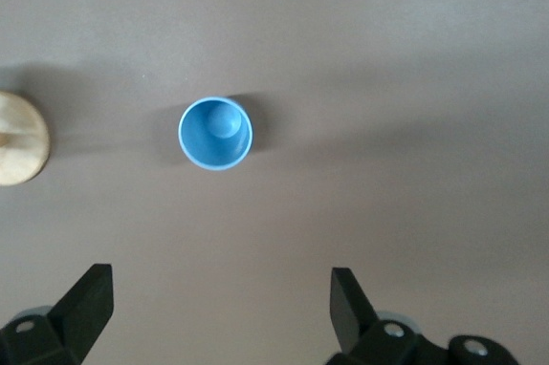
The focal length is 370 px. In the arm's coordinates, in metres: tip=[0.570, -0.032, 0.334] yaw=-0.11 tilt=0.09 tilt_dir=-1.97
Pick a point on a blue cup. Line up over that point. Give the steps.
Blue cup: at (216, 134)
Spot straight below the gripper: (245, 149)
Gap right in the image ≈ -0.038 m
Gap up in the image ≈ 0.022 m
Image right, in the arm's axes = (cos(yaw), sin(yaw)) = (cos(-0.11), sin(-0.11)) = (0.994, -0.110)
Image up, in the arm's axes = (-sin(yaw), cos(yaw)) = (0.110, 0.994)
Move = gap right × image right + gap up × image up = -0.038 × (0.994, -0.110) + 0.022 × (0.110, 0.994) = (-0.035, 0.026) m
Goal = tip + move = (0.570, -0.032) + (-0.035, 0.026) = (0.535, -0.006) m
Distance to move = √((-0.035)² + 0.026²) = 0.044 m
Lined up before moving (within 0.02 m)? 0.044 ≥ 0.02, so no
